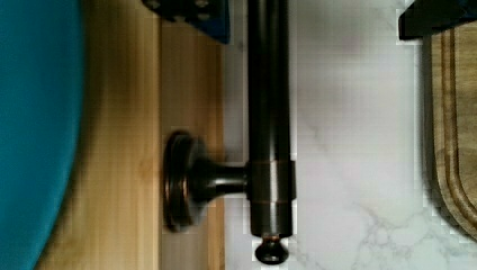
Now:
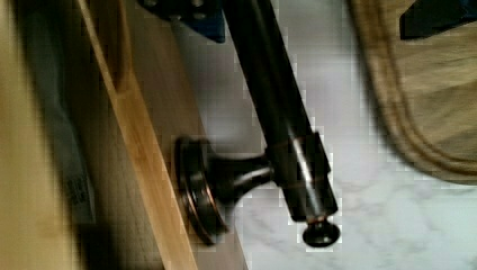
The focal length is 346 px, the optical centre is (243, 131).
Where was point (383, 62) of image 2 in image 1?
[446, 114]
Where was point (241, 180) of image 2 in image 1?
moved
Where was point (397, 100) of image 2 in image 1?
[450, 153]
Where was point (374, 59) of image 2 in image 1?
[437, 110]
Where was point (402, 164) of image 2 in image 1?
[438, 216]
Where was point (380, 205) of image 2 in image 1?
[408, 248]
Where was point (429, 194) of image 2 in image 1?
[457, 250]
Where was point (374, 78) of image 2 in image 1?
[433, 127]
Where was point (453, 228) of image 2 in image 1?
out of view
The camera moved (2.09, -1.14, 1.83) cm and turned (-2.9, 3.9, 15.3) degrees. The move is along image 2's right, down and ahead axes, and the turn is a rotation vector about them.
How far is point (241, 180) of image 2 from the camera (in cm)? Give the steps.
Match in image 1: it moved, so can't triangulate
Estimated depth: about 15.0 cm
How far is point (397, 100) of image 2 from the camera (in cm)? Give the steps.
Match in image 1: (450, 153)
Lens distortion: small
Without the rotation = (450, 153) rotated by (2.9, -3.9, -15.3) degrees = (416, 85)
Disparity in x = 416 - 397 = 19 px
Pixels from centre = 416 - 243 = 173 px
Depth = (focal length * move right - pixels from centre * move ahead) / disparity = (346 * 2.09 - 173 * 1.83) / 19 = (723.14 - 316.59) / 19 = 406.55 / 19 = 21.4 cm
